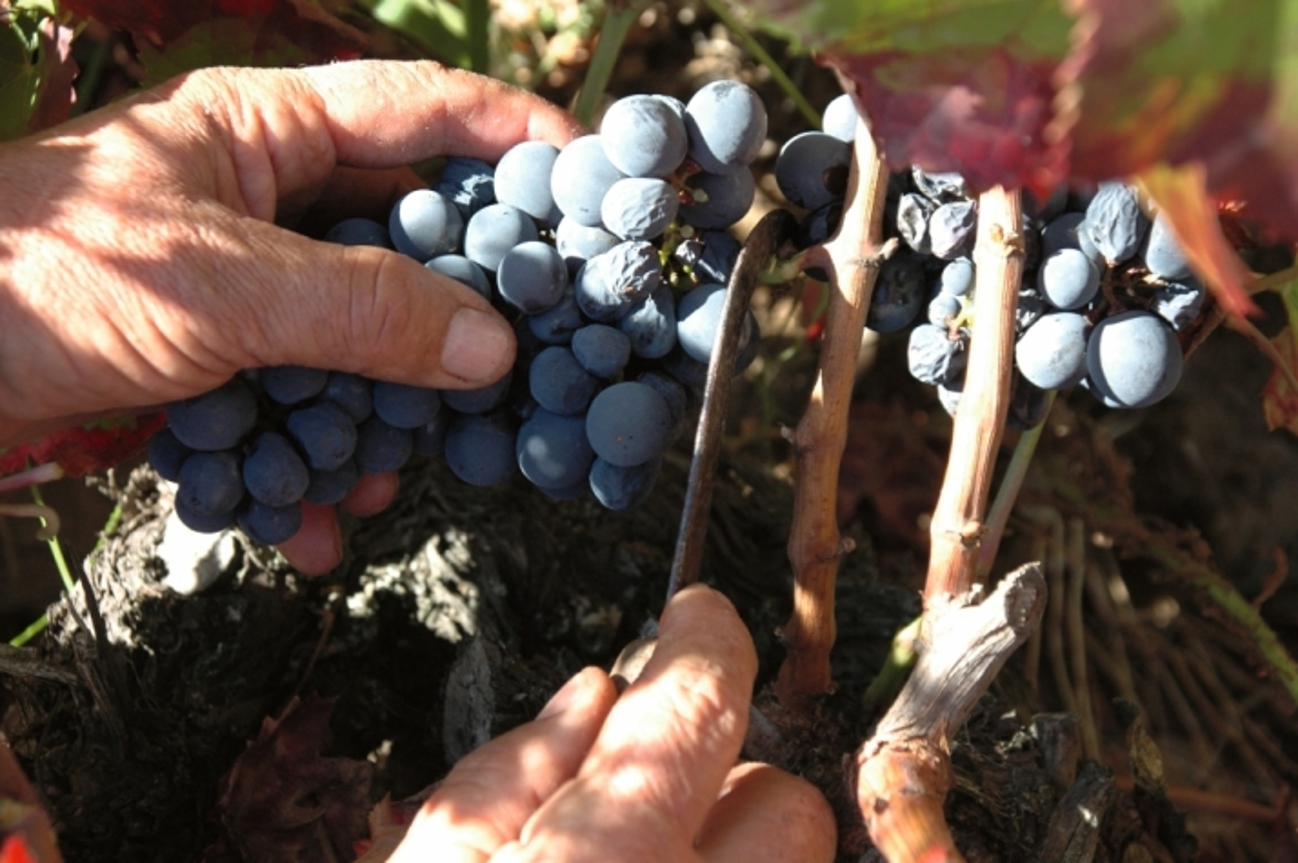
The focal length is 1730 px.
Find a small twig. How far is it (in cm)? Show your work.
Pixel: (831, 431)
Edge pixels: (793, 709), (864, 126)
Apparent span = sqrt((864 - 793)^2 + (709 - 126)^2) = 587 px
True span: about 10.5 cm
Distance = focal length * true span / apparent span = 1730 * 10.5 / 587 = 30.9 cm
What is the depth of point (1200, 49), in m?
0.214
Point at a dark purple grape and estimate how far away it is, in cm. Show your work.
Pixel: (215, 416)
Edge pixels: (171, 431), (255, 402)
Apparent span = sqrt((255 - 171)^2 + (431 - 402)^2) = 89 px
True span: about 1.5 cm
Distance = focal length * true span / apparent span = 1730 * 1.5 / 89 = 29.2 cm
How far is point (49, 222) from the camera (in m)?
0.298
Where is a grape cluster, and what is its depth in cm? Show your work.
Pixel: (564, 295)
Edge pixels: (188, 524), (766, 131)
Apparent span = sqrt((766 - 188)^2 + (524 - 131)^2) = 699 px
True span: about 12.3 cm
Distance = focal length * true span / apparent span = 1730 * 12.3 / 699 = 30.4 cm
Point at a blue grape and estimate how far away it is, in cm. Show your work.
Pixel: (1133, 358)
Edge pixels: (1113, 317), (1155, 402)
Apparent span = sqrt((1155 - 1113)^2 + (402 - 317)^2) = 95 px
True span: about 1.6 cm
Distance = focal length * true span / apparent span = 1730 * 1.6 / 95 = 29.1 cm
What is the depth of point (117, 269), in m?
0.294
